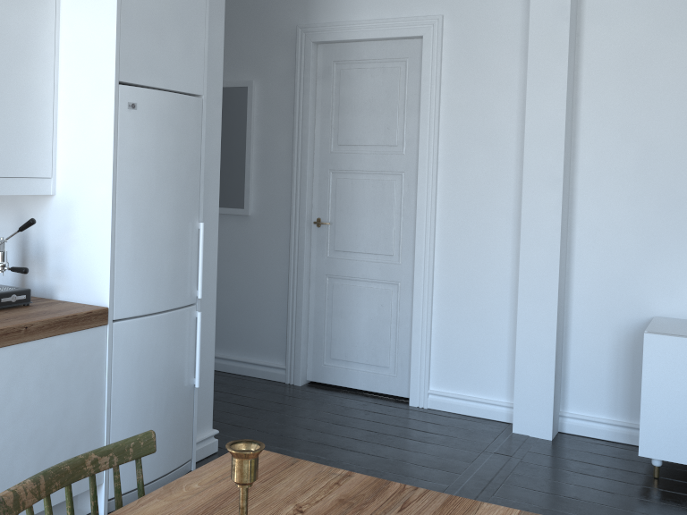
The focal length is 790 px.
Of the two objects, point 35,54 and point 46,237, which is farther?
point 46,237

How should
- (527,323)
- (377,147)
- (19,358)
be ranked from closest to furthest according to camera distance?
(19,358) < (527,323) < (377,147)

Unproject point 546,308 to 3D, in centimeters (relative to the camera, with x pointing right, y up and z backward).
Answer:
(114, -28, -451)

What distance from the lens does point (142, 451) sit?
6.21ft

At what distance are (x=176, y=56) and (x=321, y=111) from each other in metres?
1.94

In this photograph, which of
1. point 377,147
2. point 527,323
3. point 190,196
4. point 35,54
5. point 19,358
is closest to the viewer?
point 19,358

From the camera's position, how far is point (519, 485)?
390 centimetres

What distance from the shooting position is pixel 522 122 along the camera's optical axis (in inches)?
184

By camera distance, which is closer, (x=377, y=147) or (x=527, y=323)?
(x=527, y=323)

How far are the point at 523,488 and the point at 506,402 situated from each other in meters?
1.03

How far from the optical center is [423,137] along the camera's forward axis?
4.93 meters

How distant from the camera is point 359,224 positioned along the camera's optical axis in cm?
527

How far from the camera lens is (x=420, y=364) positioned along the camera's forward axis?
200 inches

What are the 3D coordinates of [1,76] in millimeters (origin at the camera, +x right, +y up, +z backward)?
(-1354, 715, -3036)

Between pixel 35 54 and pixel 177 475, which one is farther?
pixel 177 475

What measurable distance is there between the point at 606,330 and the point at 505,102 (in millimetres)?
1449

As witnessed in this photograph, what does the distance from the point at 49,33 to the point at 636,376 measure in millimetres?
3543

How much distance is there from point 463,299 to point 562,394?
791 mm

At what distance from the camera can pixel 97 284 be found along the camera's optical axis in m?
3.28

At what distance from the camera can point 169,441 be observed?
3.67m

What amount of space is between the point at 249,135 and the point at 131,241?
2342 millimetres

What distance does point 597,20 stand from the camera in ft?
14.6

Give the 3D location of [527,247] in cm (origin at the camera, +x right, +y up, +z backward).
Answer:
(105, 6, -453)
